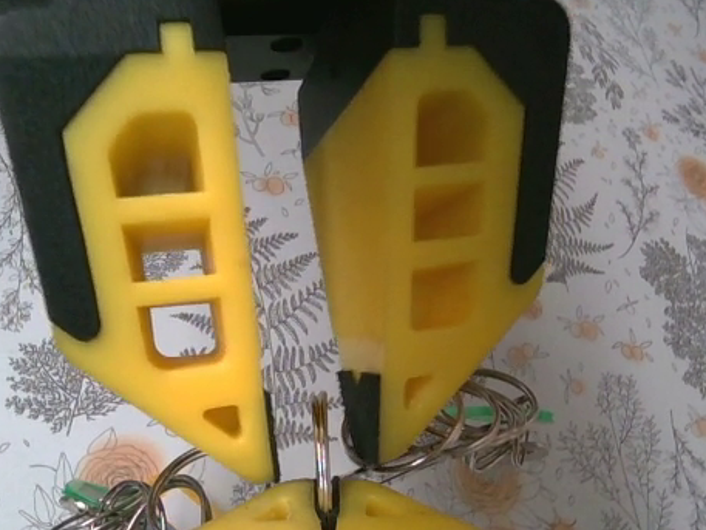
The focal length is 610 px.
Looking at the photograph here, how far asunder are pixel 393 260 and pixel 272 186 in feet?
0.993

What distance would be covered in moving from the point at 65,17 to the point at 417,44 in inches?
1.66

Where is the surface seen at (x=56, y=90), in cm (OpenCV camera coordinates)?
(-3.3, -2.0, 6.6)

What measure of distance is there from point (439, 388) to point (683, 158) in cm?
50.4

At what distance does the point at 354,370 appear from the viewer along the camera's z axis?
0.340 feet

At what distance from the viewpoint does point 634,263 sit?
0.443m

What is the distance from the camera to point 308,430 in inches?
12.47

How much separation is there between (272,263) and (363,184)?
0.874 ft

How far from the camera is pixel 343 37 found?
0.099 m

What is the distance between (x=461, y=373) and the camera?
0.094 m

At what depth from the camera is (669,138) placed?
1.701 feet

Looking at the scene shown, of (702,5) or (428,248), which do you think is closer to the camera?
(428,248)

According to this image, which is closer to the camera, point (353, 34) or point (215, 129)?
point (215, 129)

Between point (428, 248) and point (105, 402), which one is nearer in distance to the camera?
point (428, 248)

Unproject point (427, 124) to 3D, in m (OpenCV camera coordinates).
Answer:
(0.011, -0.020, 0.089)

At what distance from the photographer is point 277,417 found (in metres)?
0.315

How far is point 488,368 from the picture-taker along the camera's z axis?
1.196ft
